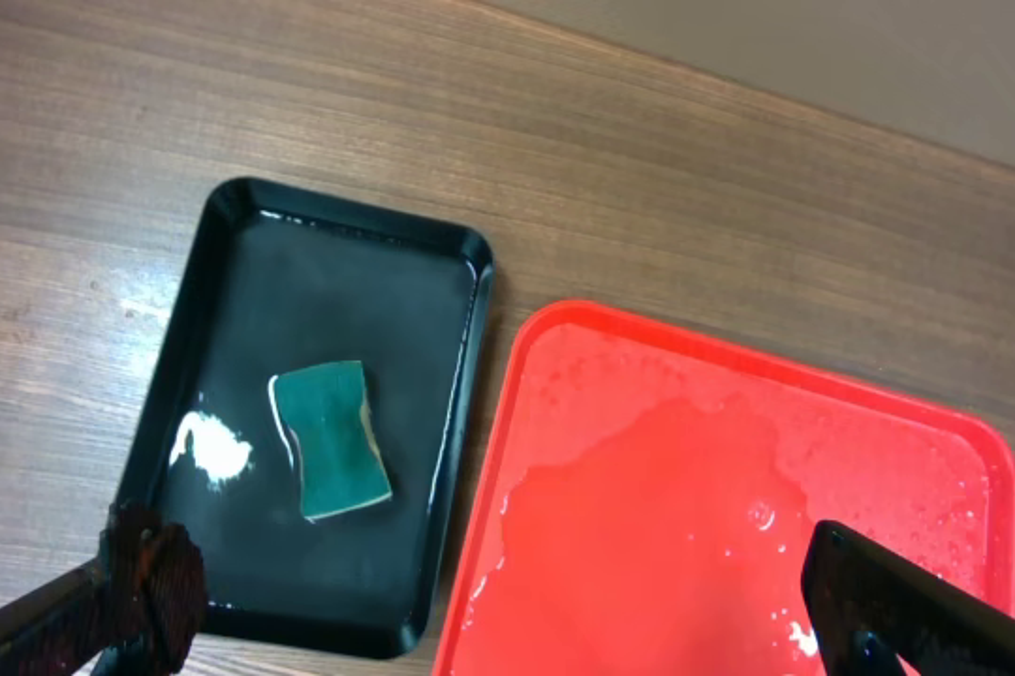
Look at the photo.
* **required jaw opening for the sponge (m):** 0.051
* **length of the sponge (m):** 0.090
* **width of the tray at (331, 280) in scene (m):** 0.191
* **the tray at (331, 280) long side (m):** 0.277
